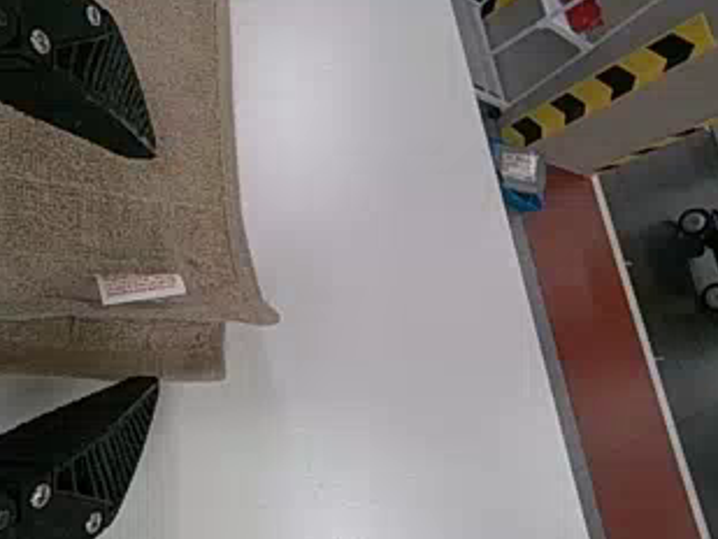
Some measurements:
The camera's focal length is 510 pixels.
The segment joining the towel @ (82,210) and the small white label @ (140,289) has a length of 4 cm.
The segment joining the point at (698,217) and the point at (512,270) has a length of 382 cm.
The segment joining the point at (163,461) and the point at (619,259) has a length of 293 cm.
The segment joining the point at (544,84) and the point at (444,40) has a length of 184 cm.
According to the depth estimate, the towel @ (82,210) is 21 cm from the camera.
